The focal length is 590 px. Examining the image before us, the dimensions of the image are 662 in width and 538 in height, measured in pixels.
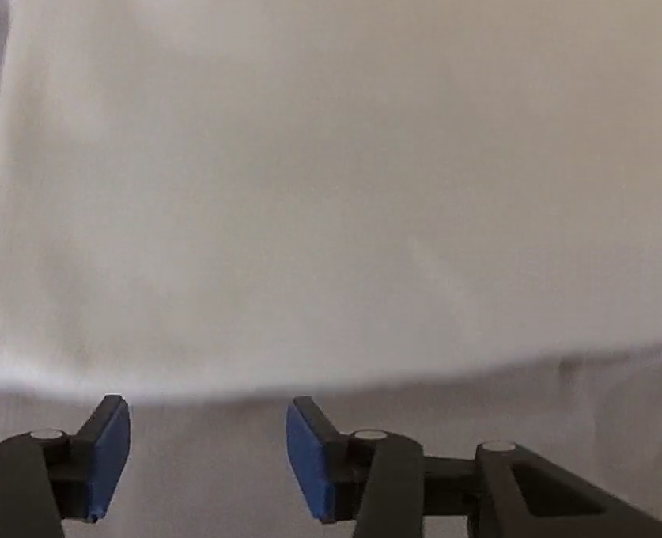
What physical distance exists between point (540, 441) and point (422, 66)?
6.75 inches

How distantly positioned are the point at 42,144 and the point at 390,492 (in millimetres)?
202

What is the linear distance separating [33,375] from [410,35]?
8.88 inches

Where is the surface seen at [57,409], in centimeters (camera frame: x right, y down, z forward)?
(-9.2, 4.9, 18.3)

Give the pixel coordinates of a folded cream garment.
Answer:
(382, 141)

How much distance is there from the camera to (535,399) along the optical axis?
0.703 feet

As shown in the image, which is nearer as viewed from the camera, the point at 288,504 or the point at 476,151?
the point at 288,504

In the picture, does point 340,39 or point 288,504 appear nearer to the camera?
point 288,504

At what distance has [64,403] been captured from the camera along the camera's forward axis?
18.3 cm

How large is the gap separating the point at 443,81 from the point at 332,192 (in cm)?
8.4

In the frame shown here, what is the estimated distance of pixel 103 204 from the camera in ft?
0.697

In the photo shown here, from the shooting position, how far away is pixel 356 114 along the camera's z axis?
24.8cm

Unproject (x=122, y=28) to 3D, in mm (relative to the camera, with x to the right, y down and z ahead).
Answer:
(-91, -111, 243)

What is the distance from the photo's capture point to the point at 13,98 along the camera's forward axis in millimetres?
222

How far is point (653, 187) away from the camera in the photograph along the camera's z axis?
266 mm

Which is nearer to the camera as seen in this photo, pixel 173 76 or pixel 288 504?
pixel 288 504

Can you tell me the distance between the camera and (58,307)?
0.641ft

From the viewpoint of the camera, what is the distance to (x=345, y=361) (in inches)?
8.16
